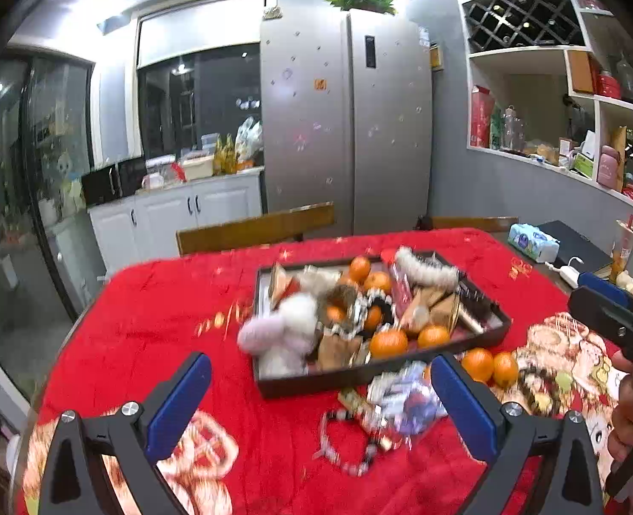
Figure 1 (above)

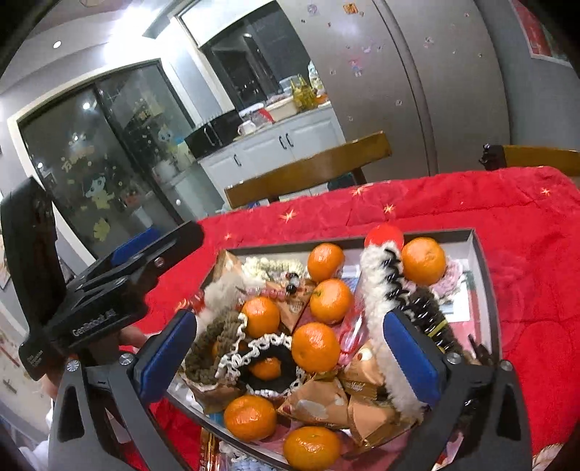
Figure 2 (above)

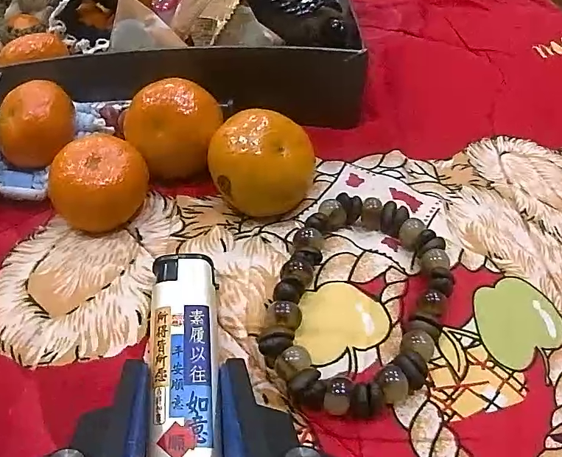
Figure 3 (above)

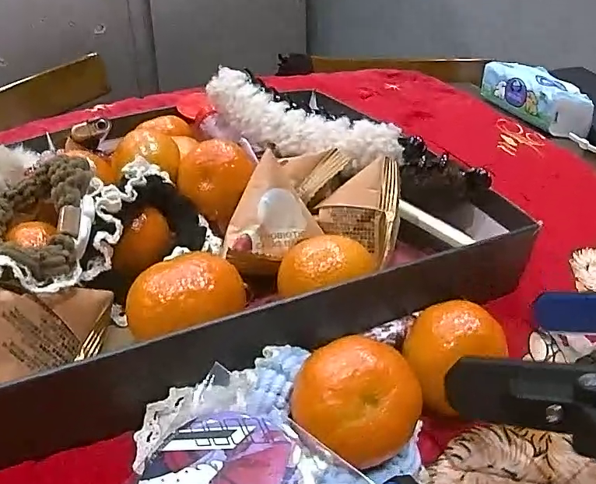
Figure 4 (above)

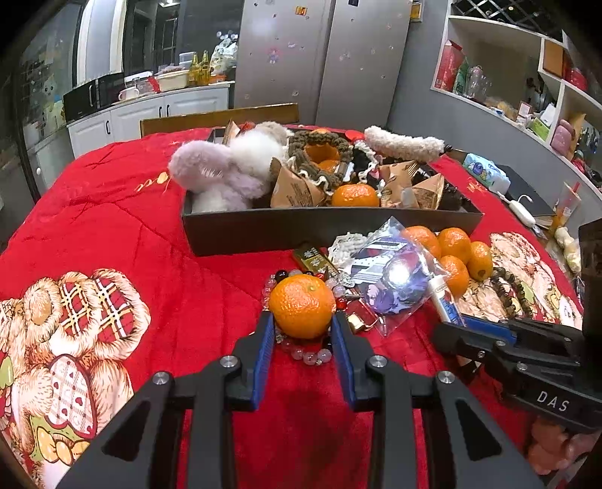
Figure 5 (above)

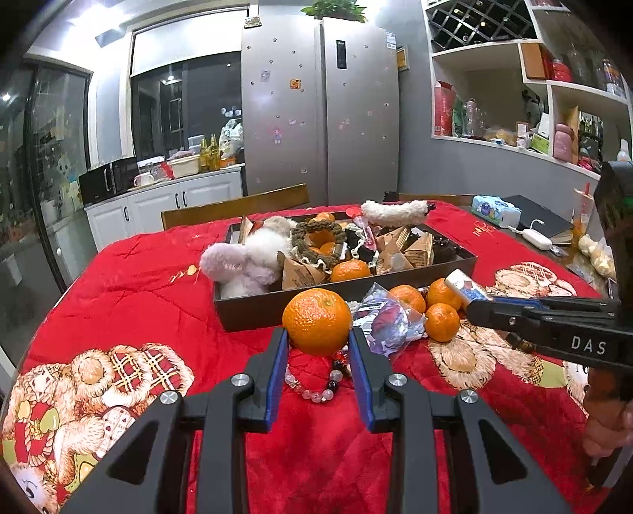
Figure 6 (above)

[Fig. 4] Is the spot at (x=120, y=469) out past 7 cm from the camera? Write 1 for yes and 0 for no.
1

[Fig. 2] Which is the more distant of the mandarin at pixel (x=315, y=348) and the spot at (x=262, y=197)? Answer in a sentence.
The spot at (x=262, y=197) is deeper.

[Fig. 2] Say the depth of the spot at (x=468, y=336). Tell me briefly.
12.3 cm.

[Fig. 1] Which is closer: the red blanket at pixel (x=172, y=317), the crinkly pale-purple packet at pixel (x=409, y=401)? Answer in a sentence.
That would be the crinkly pale-purple packet.

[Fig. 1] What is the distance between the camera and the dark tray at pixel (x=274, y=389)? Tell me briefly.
Roughly 22.3 cm.

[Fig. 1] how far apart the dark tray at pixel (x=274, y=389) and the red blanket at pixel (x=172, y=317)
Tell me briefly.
22.2 cm or so.

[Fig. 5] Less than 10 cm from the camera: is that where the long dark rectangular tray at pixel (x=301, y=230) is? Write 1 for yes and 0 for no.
0

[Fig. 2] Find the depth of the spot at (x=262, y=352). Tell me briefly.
Looks like 15.7 cm.

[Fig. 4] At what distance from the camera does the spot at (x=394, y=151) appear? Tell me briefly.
Roughly 21.9 cm from the viewpoint.

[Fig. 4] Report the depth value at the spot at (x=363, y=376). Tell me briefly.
Around 12.7 cm.

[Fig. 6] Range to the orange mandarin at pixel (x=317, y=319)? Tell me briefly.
11.4 cm, roughly.

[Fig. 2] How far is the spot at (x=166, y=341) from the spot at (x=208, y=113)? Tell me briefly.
About 231.8 cm.

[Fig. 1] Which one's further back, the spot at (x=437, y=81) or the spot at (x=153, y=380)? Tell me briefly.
Probably the spot at (x=437, y=81).

